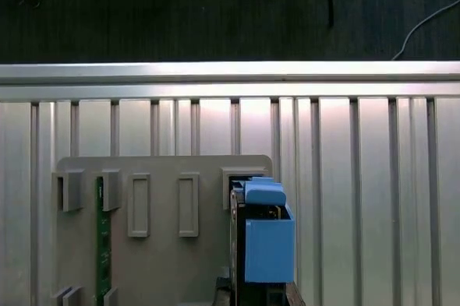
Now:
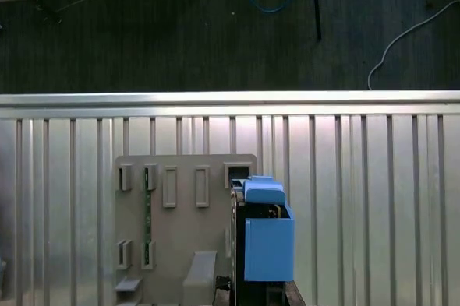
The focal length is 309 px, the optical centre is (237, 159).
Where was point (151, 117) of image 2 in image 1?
[113, 101]
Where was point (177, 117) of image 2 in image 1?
[152, 100]
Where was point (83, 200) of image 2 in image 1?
[10, 225]
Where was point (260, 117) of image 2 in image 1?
[276, 99]
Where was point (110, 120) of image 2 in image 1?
[51, 104]
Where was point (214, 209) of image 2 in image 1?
[206, 240]
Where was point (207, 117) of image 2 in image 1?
[197, 99]
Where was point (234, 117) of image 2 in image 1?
[237, 99]
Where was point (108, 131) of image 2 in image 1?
[49, 122]
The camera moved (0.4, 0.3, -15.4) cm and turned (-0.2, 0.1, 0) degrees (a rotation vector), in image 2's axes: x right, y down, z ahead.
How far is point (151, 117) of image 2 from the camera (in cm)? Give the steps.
Match in image 1: (113, 101)
Lens distortion: small
Without the rotation = (113, 101) rotated by (0.2, -0.1, 0) degrees = (112, 100)
Disparity in x = 112 - 151 = -39 px
Pixels from centre = 112 - 237 = -125 px
Depth = (focal length · move right - pixels from centre · move ahead) / disparity = (309 · 0.4 - (-125) · (-15.4)) / (-39) = (123.6 - 1925) / (-39) = -1801.4 / (-39) = 46.2 cm
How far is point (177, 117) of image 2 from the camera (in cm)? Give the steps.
Match in image 1: (152, 100)
Lens distortion: small
Without the rotation = (152, 100) rotated by (0.2, -0.1, 0) degrees = (151, 99)
Disparity in x = 151 - 177 = -26 px
Pixels from centre = 151 - 237 = -86 px
Depth = (focal length · move right - pixels from centre · move ahead) / disparity = (309 · 0.4 - (-86) · (-15.4)) / (-26) = (123.6 - 1324.4) / (-26) = -1200.8 / (-26) = 46.2 cm
